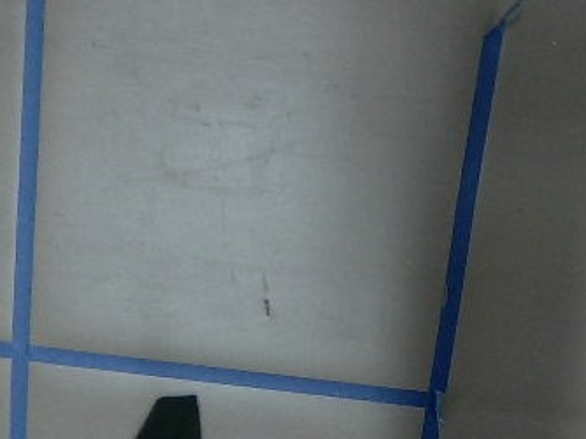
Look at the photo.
Question: Depth of the point at (225, 146) from the viewer?
(A) 16.5 inches
(B) 4.7 inches
(C) 8.8 inches
Answer: (A)

Question: Depth of the point at (537, 432) from the viewer?
(A) 10.2 inches
(B) 31.2 inches
(C) 17.8 inches
Answer: (C)

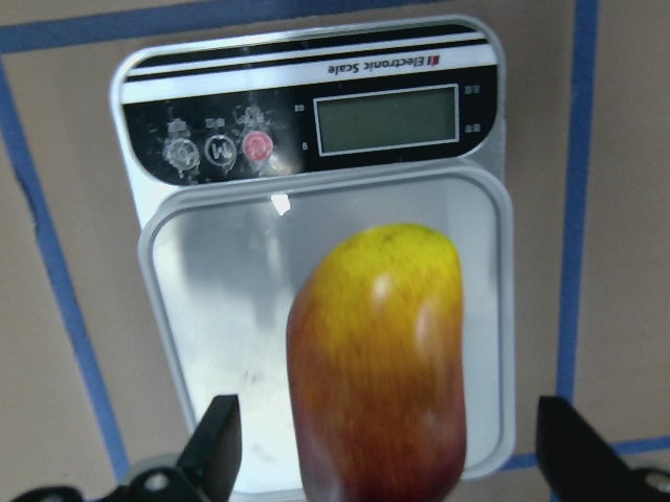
Question: Depth of the point at (586, 82) from the viewer?
(A) 8.0 inches
(B) 2.0 inches
(C) 16.0 inches
(D) 4.0 inches
Answer: (A)

Question: Depth of the point at (434, 55) from the viewer?
(A) 13.5 inches
(B) 24.9 inches
(C) 7.3 inches
(D) 4.0 inches
Answer: (C)

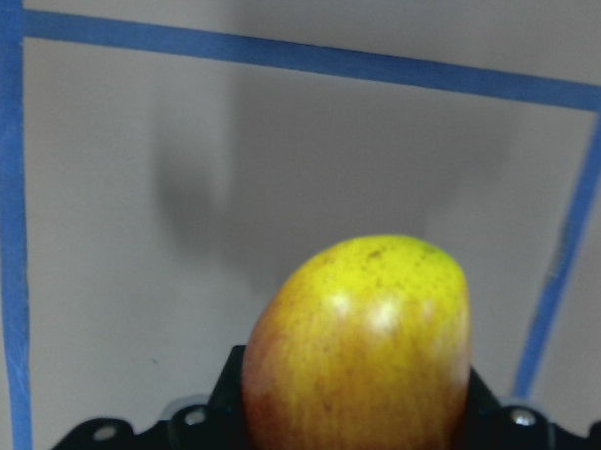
Question: Depth of the point at (583, 168) from the viewer?
(A) 2.1 inches
(B) 4.0 inches
(C) 7.7 inches
Answer: (C)

Question: Depth of the point at (170, 148) from the viewer?
(A) 3.9 inches
(B) 7.4 inches
Answer: (B)

